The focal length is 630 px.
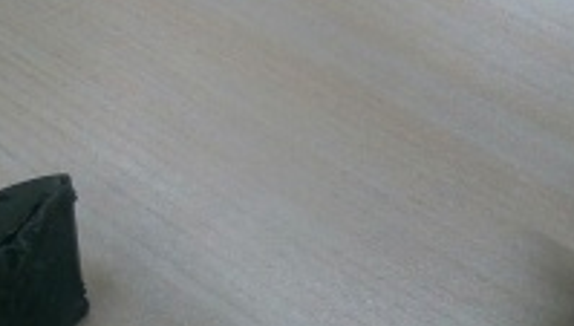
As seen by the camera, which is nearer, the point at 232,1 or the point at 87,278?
the point at 87,278

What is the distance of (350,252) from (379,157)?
2.0 cm

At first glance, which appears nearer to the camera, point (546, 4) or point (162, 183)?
point (162, 183)

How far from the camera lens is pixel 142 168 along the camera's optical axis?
0.380ft

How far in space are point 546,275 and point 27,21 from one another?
114 millimetres

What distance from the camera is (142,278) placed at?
106 mm

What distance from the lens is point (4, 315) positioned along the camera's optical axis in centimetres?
6.8

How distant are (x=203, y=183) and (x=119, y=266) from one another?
0.02m

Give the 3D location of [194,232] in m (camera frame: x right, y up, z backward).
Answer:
(-0.016, -0.012, -0.110)

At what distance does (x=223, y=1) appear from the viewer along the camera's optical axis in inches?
5.33

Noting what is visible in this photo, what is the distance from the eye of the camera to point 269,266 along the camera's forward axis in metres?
0.11

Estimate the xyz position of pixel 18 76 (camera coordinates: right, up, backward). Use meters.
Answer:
(-0.054, 0.017, -0.125)

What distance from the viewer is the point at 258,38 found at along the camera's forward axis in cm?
13.0

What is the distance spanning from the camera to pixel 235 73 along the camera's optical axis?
0.415 ft

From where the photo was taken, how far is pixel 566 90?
0.414 feet

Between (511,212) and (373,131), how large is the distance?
29mm

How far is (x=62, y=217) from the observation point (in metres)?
0.08

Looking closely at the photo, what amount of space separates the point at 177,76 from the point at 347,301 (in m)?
0.06

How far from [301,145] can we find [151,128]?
0.03 meters

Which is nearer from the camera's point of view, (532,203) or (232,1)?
(532,203)

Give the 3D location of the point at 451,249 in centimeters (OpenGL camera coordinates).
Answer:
(2.9, -1.5, -11.0)
